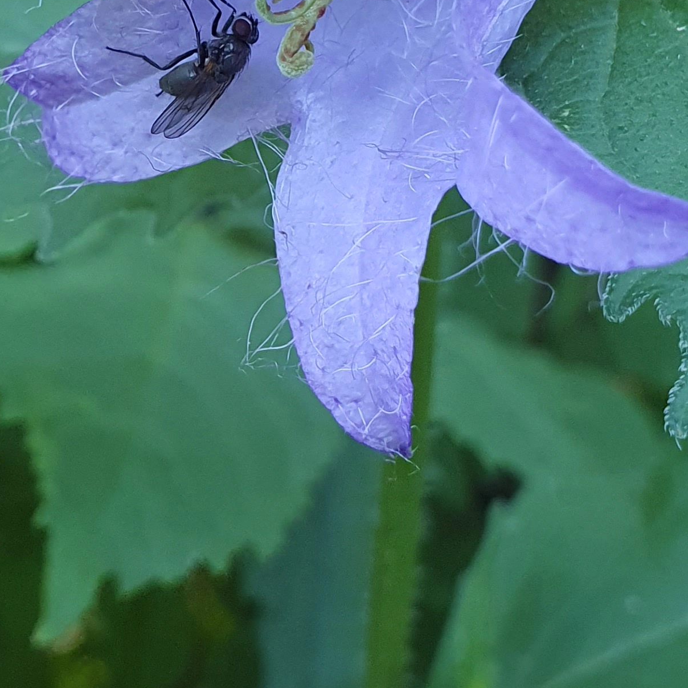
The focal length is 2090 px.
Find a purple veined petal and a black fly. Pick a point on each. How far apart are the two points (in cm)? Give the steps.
Purple veined petal: pixel (362, 228), depth ≈ 9.6 cm
Black fly: pixel (201, 63), depth ≈ 10.8 cm
Offset across the image ≈ 1.1 cm
Depth offset = 10.8 − 9.6 = 1.2 cm
Distance = √(offset across the image² + depth offset²) = √(1.1² + 1.2²) = 1.6 cm
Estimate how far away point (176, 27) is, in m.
0.108
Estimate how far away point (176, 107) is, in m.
0.106
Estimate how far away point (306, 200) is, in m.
0.099
